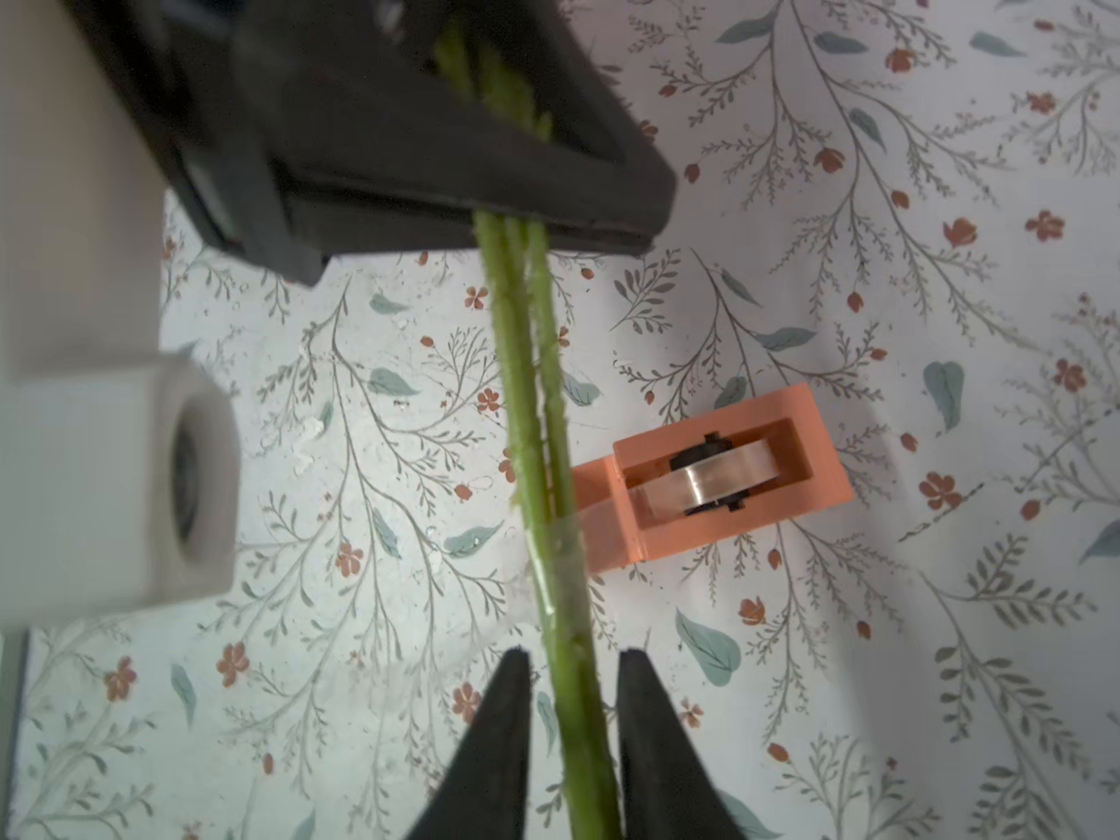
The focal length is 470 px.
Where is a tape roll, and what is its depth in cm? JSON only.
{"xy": [740, 467], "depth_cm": 16.3}
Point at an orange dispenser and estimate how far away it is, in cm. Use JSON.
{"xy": [628, 529], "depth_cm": 18.7}
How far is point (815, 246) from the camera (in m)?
0.252
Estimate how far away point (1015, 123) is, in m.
0.255
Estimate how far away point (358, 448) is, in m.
0.257
